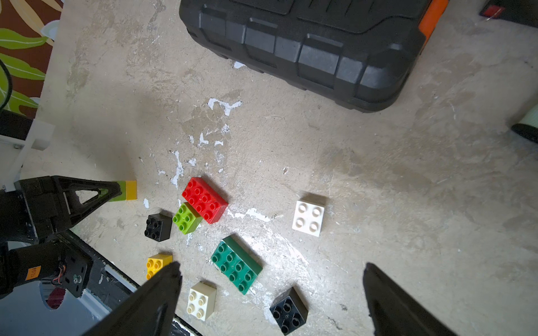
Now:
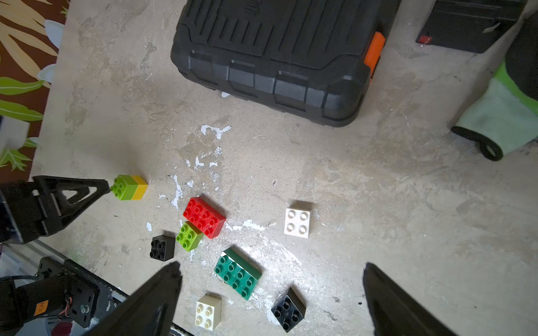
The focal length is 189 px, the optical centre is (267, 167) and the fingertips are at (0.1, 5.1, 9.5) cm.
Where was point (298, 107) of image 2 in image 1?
[324, 83]
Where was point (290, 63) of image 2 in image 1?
[323, 25]
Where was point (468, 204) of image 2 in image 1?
[520, 220]
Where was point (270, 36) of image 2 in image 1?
out of view
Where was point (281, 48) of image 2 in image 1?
[312, 5]
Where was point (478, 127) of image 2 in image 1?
out of view
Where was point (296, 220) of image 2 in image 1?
[307, 215]
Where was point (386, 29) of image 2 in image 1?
out of view
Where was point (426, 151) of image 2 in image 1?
[474, 151]
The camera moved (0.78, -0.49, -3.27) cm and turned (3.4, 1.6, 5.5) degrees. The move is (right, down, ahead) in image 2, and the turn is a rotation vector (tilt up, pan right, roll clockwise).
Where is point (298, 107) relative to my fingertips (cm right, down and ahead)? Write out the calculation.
Match in image 1: (324, 83)
Lens distortion: small
With the camera's turn undone = (324, 83) rotated by (-3.4, -1.6, -5.5) degrees = (309, 92)
Shift in y = 92 - 107 = -15 px
Pixels from centre = 92 - 167 = -75 px
Depth = (focal length * move down - pixels from centre * move ahead) / shift = (189 * (-0.49) - (-75) * (-3.27)) / (-15) = (-92.61 - 245.25) / (-15) = -337.86 / (-15) = 22.5 cm
Right of the camera: about 3.6 cm
Down from the camera: about -6.6 cm
Offset = (right, down, depth) - fingertips = (3.6, -6.6, 22.5) - (0.1, 5.1, 9.5) = (3.5, -11.7, 13.0) cm
Is that point where the fingertips would close? no
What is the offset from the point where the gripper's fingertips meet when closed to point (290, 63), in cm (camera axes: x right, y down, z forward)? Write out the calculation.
Match in image 1: (323, 25)
Lens distortion: small
With the camera's turn undone = (323, 25) rotated by (-3.4, -1.6, -5.5) degrees = (302, 39)
Shift in y = 39 - 63 = -24 px
Pixels from centre = 39 - 167 = -128 px
Depth = (focal length * move down - pixels from centre * move ahead) / shift = (189 * (-0.49) - (-128) * (-3.27)) / (-24) = (-92.61 - 418.56) / (-24) = -511.17 / (-24) = 21.3 cm
Right of the camera: about 2.6 cm
Down from the camera: about -10.8 cm
Offset = (right, down, depth) - fingertips = (2.6, -10.8, 21.3) - (0.1, 5.1, 9.5) = (2.5, -15.9, 11.8) cm
Is that point where the fingertips would close? no
